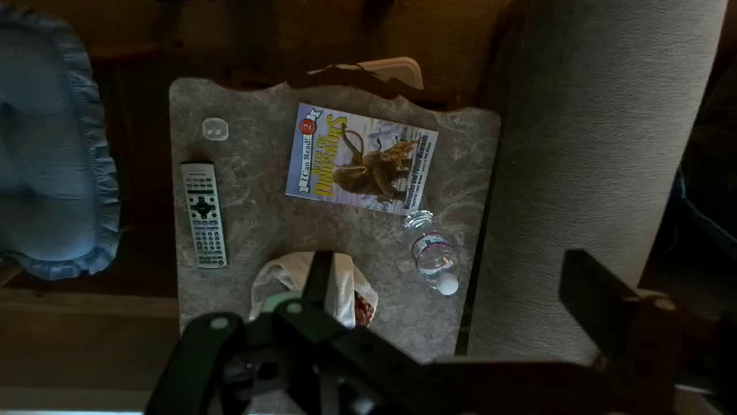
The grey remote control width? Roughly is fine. 51 mm
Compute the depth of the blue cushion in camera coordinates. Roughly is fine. 777 mm
